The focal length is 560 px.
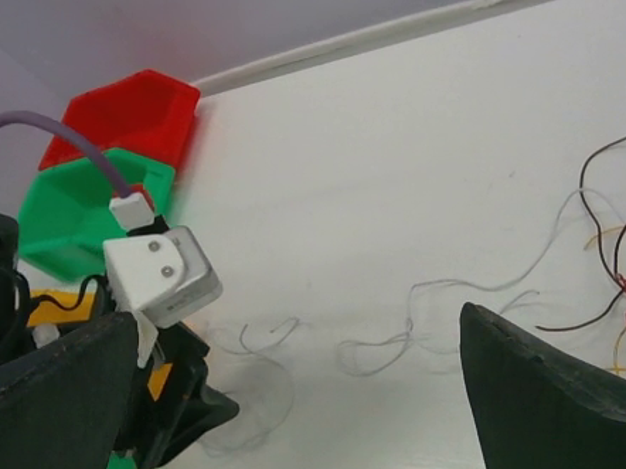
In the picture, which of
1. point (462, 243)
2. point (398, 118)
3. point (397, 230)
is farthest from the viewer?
point (398, 118)

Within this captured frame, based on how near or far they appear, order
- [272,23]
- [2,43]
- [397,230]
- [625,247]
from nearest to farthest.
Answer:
[625,247], [397,230], [272,23], [2,43]

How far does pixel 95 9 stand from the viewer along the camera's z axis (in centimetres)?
69.8

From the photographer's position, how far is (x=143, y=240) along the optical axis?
0.966ft

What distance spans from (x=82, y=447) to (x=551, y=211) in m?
0.37

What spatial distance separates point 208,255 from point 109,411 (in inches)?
17.42

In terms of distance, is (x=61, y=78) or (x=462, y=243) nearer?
(x=462, y=243)

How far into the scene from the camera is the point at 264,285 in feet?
1.67

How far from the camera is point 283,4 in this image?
639 mm

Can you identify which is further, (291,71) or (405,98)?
(291,71)

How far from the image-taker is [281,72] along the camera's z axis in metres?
0.69

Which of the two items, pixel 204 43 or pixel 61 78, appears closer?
pixel 204 43

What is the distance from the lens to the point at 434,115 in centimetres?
51.4

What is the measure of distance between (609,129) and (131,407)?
0.39 m

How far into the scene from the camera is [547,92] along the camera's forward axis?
0.46m

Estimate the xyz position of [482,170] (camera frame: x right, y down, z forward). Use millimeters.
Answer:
(138, -52, 456)

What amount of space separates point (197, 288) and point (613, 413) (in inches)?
9.31

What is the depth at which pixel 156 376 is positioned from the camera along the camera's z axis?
13.05 inches

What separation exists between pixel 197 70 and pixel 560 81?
0.48m

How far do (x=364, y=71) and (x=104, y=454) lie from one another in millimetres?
529

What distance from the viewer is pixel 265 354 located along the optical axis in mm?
468

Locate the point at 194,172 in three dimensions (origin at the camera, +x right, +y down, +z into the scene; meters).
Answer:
(-0.137, -0.072, 0.654)

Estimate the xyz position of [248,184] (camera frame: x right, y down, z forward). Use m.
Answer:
(-0.068, -0.052, 0.593)
